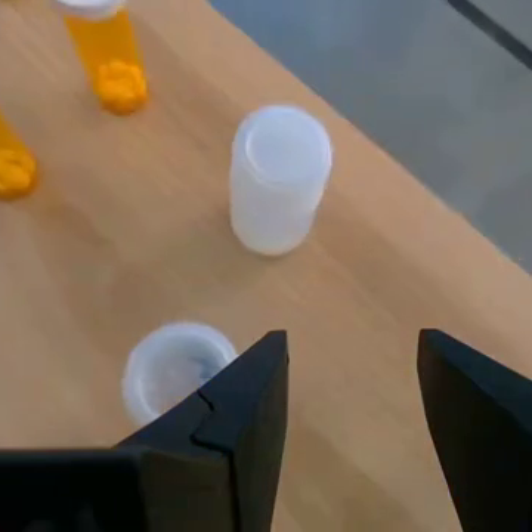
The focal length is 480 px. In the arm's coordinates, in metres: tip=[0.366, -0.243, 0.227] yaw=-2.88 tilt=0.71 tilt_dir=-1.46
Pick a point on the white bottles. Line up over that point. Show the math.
White bottles: pixel (176, 368)
Where the gripper would land: (313, 386)
Gap right in the picture ≈ -0.045 m
Gap up in the picture ≈ -0.002 m
Picture right, in the arm's axes = (cos(yaw), sin(yaw)) = (cos(-2.88), sin(-2.88)) = (-0.966, -0.259)
Picture up, in the arm's axes = (-sin(yaw), cos(yaw)) = (0.259, -0.966)
Move = gap right · picture right + gap up · picture up = -0.045 · (-0.966, -0.259) + (-0.002) · (0.259, -0.966) = (0.043, 0.014) m
Goal = tip + move = (0.366, -0.243) + (0.043, 0.014) = (0.409, -0.229) m
Distance to move = √(0.043² + 0.014²) = 0.045 m
Lined up already (within 0.02 m)? 0.045 ≥ 0.02, so no
